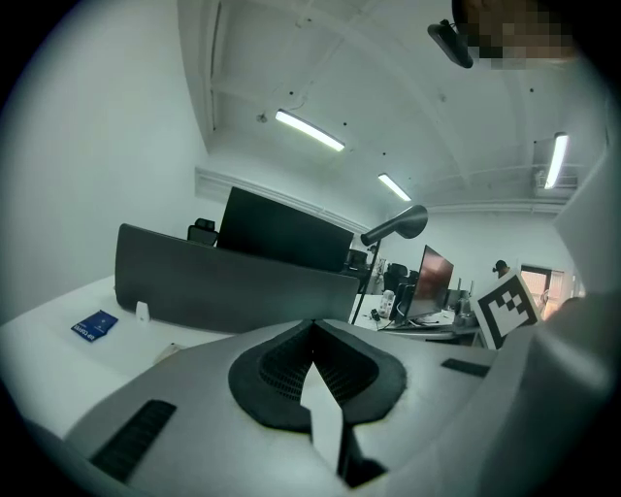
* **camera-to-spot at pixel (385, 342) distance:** 0.07 meters
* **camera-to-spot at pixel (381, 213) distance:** 4.39 meters
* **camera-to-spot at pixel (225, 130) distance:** 2.45 meters
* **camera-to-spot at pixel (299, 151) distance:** 3.12 meters
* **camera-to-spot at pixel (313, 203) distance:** 3.22 meters
